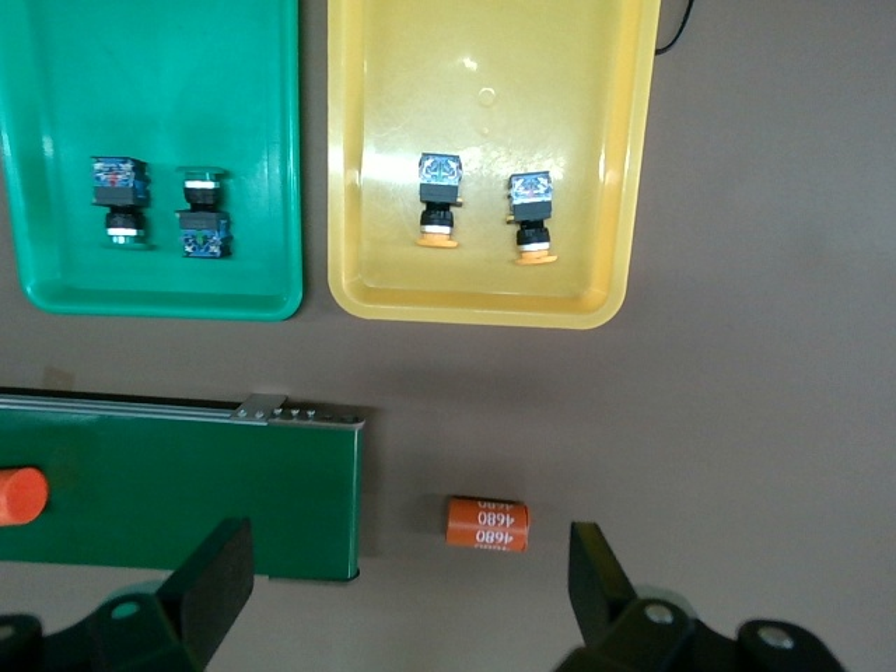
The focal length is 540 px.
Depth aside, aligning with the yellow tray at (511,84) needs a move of three inches to the right and ten inches up.
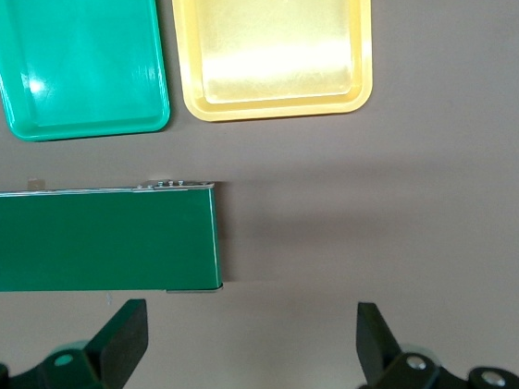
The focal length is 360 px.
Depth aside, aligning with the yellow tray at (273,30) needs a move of zero inches to the right and nine inches up.
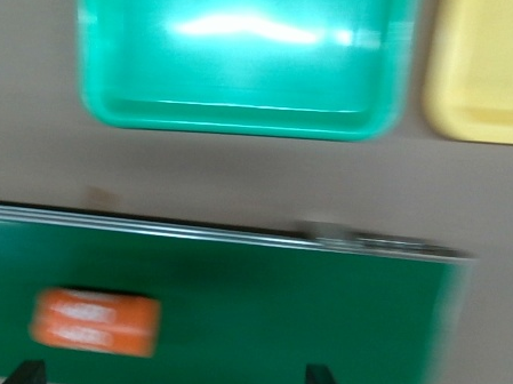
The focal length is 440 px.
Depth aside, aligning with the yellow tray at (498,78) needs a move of ten inches to the right and six inches up.
